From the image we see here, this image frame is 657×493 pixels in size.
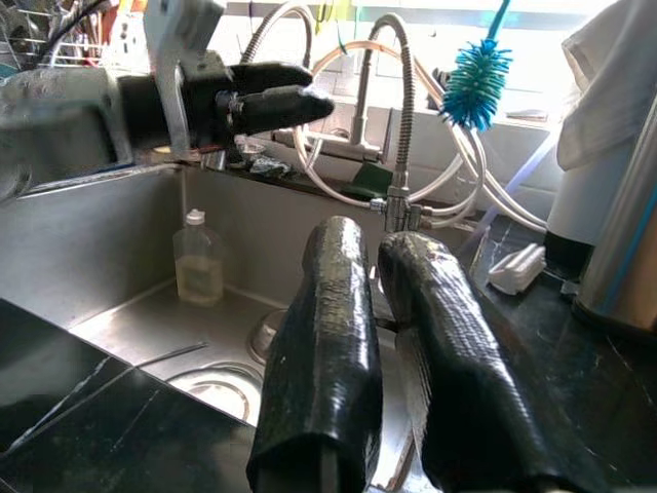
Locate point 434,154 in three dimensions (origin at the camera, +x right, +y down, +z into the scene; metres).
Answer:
(0.153, -0.120, 0.587)

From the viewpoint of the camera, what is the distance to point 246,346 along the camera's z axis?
628 mm

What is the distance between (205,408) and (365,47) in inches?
20.12

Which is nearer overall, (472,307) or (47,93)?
(472,307)

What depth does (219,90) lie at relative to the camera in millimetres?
268

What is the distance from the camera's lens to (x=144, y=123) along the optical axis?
255mm

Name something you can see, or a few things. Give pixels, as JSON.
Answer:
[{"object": "clear bottle", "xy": [201, 270]}]

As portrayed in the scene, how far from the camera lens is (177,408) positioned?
21.5 centimetres

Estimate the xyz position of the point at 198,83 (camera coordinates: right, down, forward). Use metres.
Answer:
(-0.083, -0.098, 0.259)

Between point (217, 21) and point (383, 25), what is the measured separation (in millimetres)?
354

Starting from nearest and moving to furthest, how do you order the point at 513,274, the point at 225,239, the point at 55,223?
the point at 513,274 < the point at 55,223 < the point at 225,239

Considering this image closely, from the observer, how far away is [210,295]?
28.38 inches

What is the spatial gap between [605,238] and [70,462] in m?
0.382

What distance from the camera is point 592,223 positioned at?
15.91 inches

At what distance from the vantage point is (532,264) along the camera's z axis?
0.382 metres

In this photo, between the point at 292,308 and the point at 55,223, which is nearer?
the point at 292,308

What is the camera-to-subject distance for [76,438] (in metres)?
0.194

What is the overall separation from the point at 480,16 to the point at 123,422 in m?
0.588
